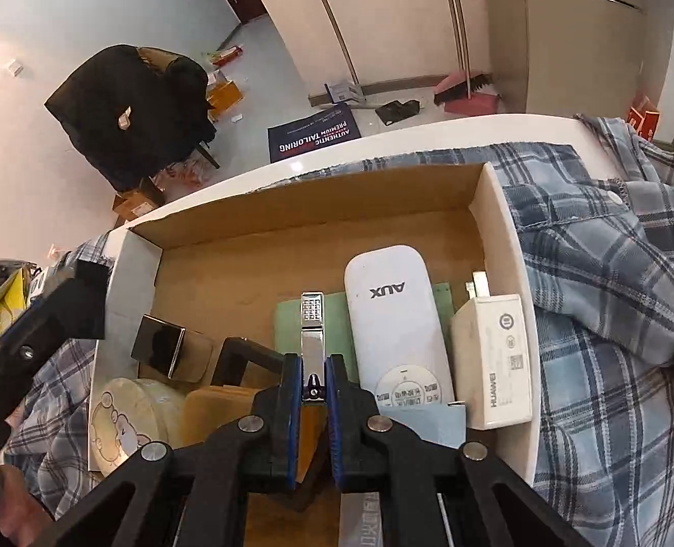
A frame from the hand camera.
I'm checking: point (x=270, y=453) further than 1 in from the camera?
Yes
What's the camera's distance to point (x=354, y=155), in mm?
228
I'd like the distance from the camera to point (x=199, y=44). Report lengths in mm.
2275
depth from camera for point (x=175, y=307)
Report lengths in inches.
7.9
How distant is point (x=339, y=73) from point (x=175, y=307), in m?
1.496
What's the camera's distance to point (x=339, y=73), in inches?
51.3
